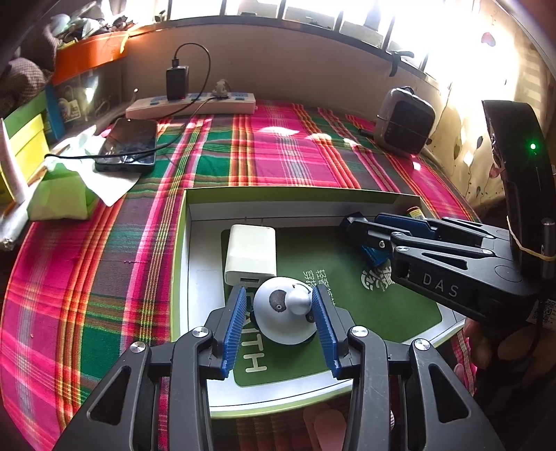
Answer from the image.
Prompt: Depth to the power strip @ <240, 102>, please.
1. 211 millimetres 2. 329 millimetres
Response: 2

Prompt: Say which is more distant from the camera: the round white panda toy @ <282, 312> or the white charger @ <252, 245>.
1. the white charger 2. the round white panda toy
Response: 1

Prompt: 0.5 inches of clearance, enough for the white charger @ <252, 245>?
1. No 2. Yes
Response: 1

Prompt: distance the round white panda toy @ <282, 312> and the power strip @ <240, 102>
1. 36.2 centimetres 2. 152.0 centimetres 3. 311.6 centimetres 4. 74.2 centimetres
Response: 1

